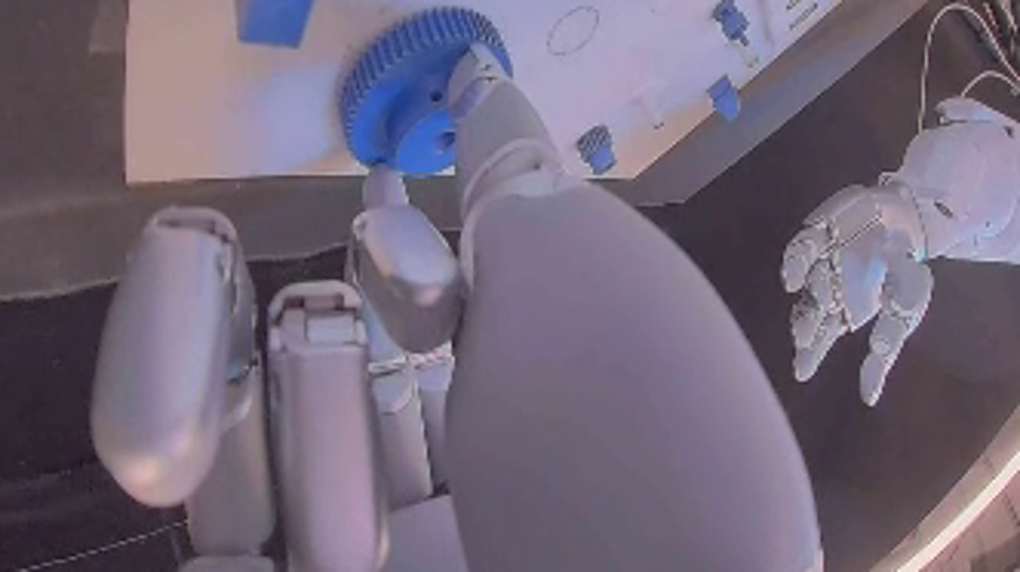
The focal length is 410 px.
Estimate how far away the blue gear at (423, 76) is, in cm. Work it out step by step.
Physical size ≈ 5.2 cm
Edge pixels: (370, 165), (464, 10)
Size in pixels = √((464 − 370)² + (165 − 10)²) = 181 px
Depth = focal length × physical size ÷ size in pixels = 410 × 5.2 ÷ 181 = 11.8 cm
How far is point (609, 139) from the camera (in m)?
0.25
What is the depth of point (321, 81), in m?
0.11
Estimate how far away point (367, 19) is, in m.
0.10
